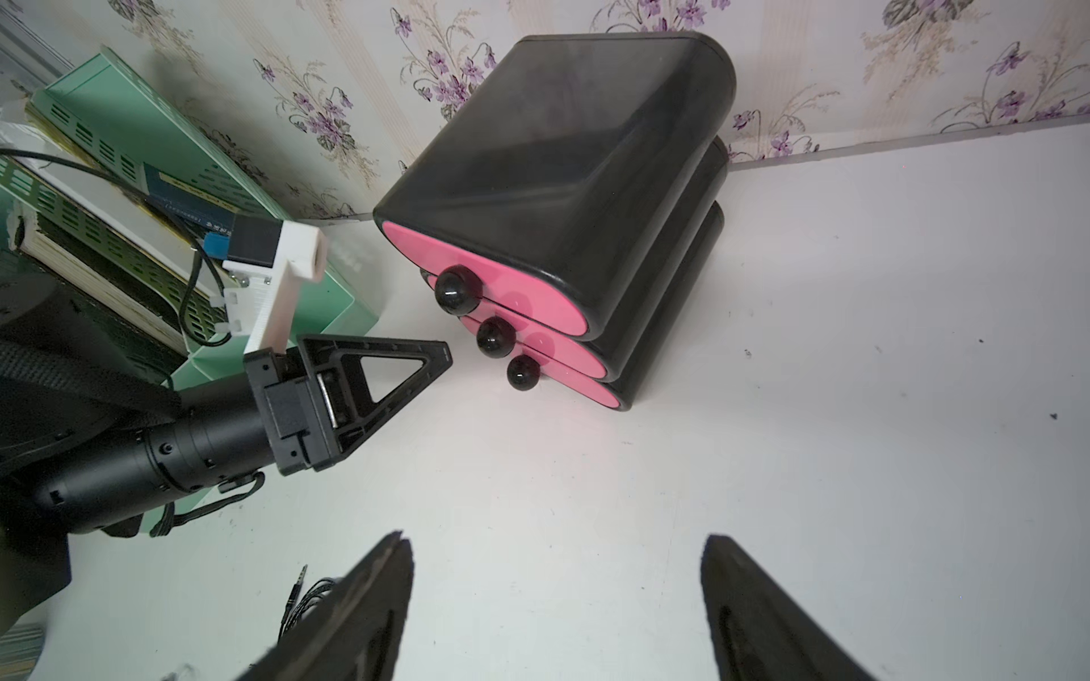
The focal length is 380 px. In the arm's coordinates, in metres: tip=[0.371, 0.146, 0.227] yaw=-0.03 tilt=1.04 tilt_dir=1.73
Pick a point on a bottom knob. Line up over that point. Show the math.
Bottom knob: at (524, 370)
Going straight down, the gripper lands at: (641, 577)
Gap right in the image ≈ -0.074 m
Gap up in the image ≈ 0.138 m
Image right, in the arm's axes = (cos(yaw), sin(yaw)) = (cos(-0.03), sin(-0.03)) = (1.000, -0.030)
Image up, in the arm's axes = (-sin(yaw), cos(yaw)) = (0.030, 1.000)
Move = gap right * image right + gap up * image up = -0.074 * (1.000, -0.030) + 0.138 * (0.030, 1.000) = (-0.070, 0.140) m
Target = tip + move = (0.371, 0.146) + (-0.070, 0.140) = (0.301, 0.286) m
Distance to move = sqrt((-0.070)^2 + 0.140^2) = 0.157 m
Lined up to begin with (within 0.02 m)? 0.157 >= 0.02, so no
